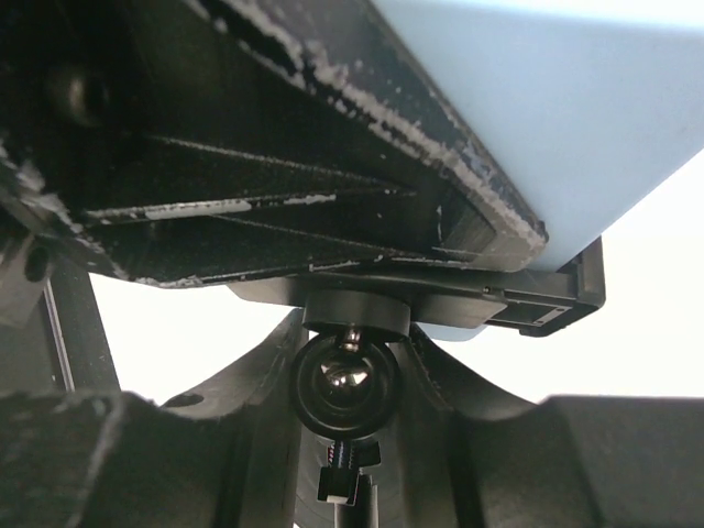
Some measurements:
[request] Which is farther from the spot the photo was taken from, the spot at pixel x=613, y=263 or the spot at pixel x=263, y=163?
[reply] spot at pixel x=613, y=263
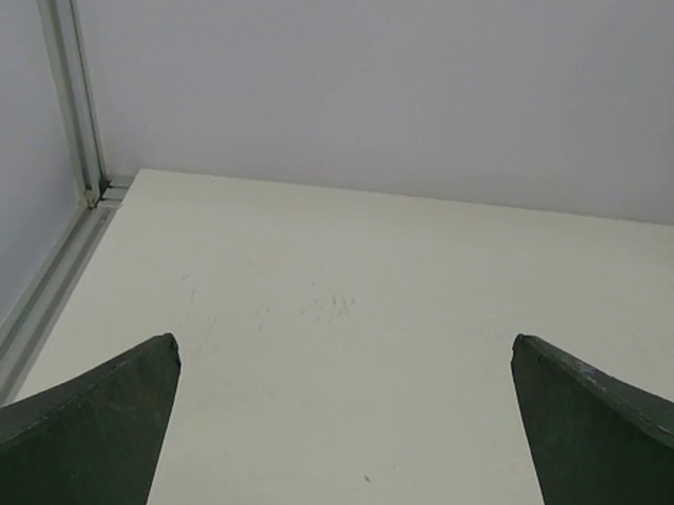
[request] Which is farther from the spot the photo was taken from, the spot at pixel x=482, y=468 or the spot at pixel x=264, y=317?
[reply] spot at pixel x=264, y=317
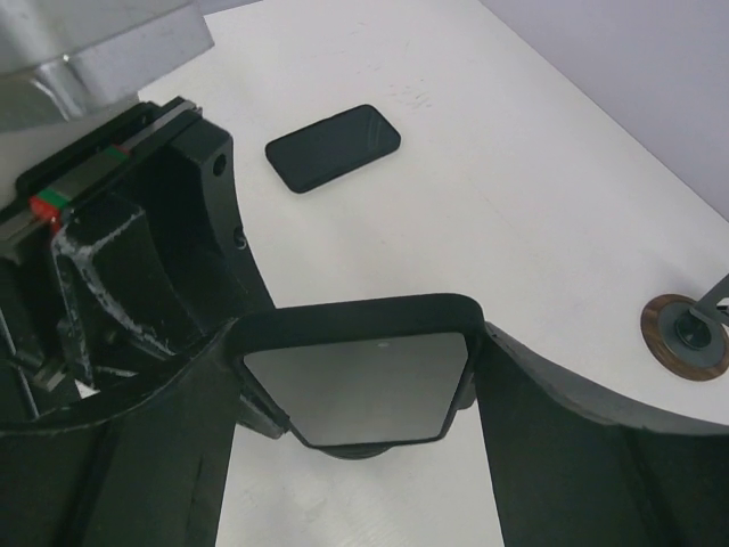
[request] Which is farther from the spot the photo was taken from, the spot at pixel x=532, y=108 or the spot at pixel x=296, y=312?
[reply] spot at pixel x=532, y=108
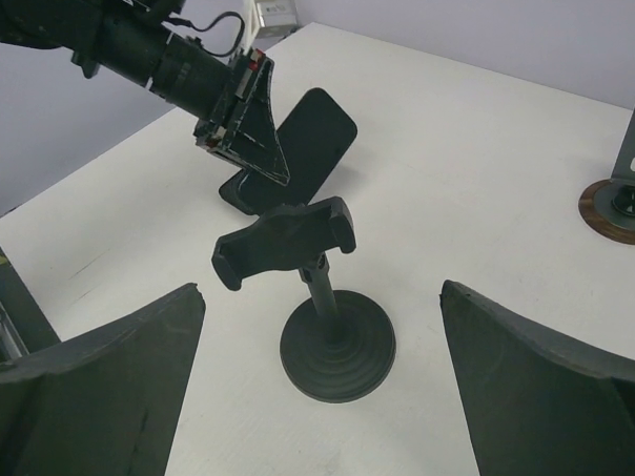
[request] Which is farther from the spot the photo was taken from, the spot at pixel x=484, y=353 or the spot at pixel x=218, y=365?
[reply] spot at pixel x=218, y=365
